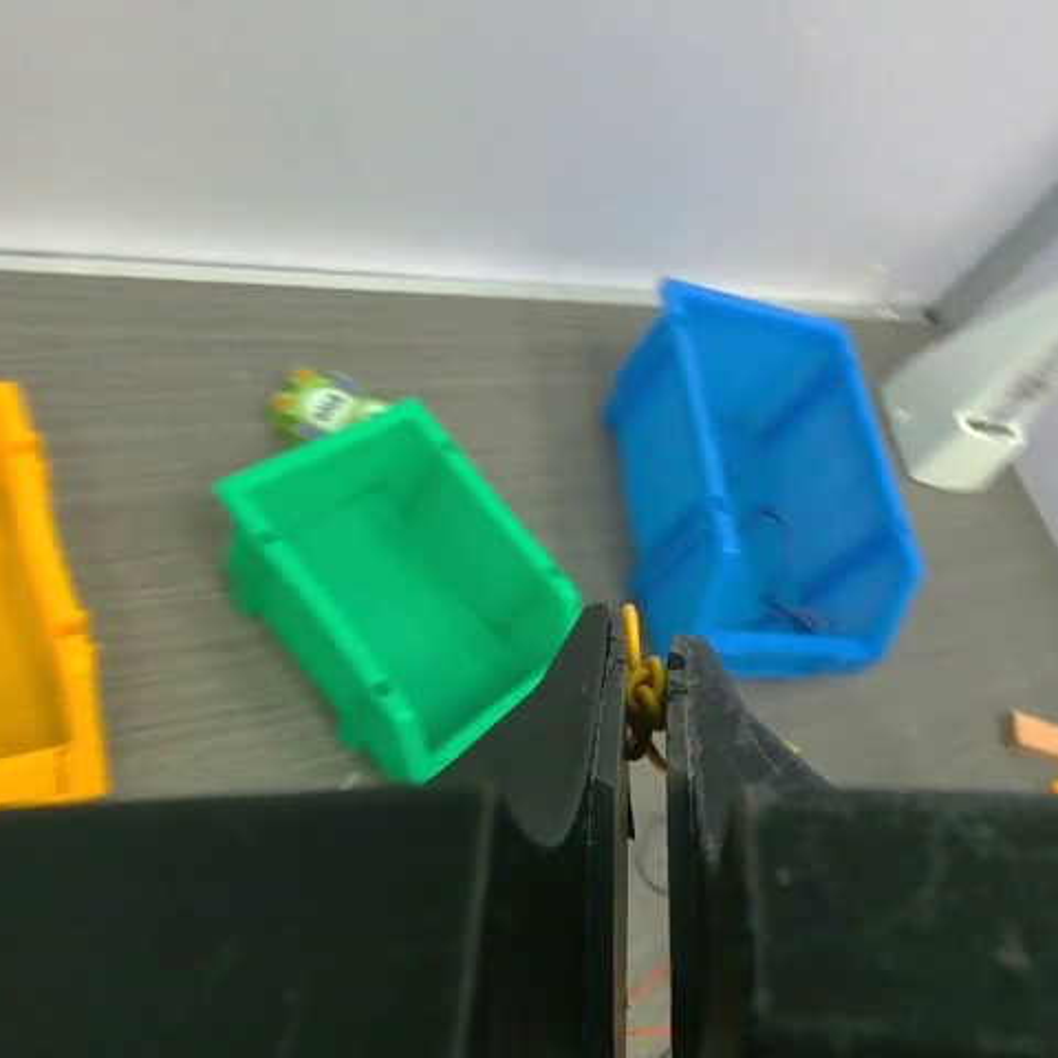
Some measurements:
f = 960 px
### From the viewpoint of someone looking back toward the camera, is the blue bin at x=776, y=571 on their left or right? Format: JSON
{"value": "left"}

### After the wrist spins the camera 180 degrees about its viewing axis, where does the blue bin at x=776, y=571 appear, left or right? Format: JSON
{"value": "left"}

